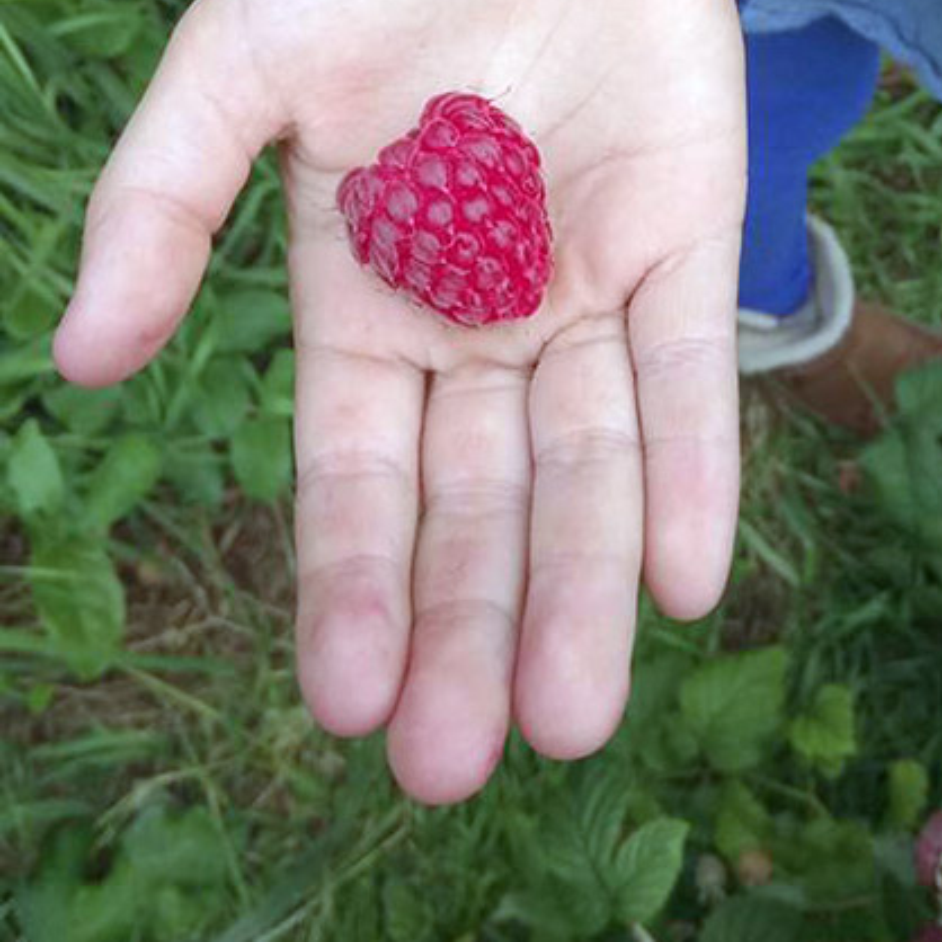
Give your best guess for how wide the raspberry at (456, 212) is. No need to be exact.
3 cm

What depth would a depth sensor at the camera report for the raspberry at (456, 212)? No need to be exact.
34 cm

